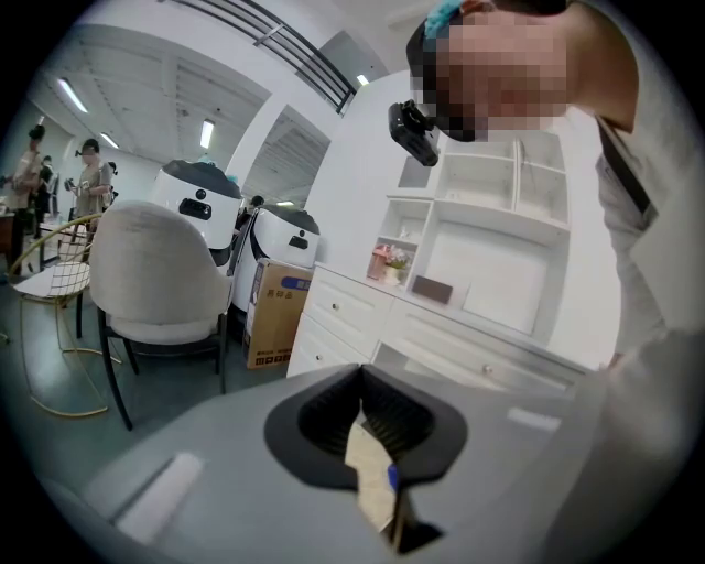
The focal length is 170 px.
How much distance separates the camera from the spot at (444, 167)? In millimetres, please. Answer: Around 793 millimeters.
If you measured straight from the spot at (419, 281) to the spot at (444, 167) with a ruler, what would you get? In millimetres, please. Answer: Around 693 millimeters.
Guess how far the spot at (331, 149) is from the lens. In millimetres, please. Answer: Around 1810 millimeters.
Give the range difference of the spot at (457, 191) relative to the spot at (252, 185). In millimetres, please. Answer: Around -3496 millimeters.
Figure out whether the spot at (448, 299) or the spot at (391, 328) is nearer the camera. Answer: The spot at (391, 328).
